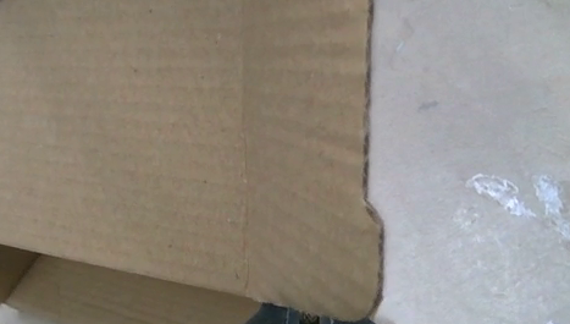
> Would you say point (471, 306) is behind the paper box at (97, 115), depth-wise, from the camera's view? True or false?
true
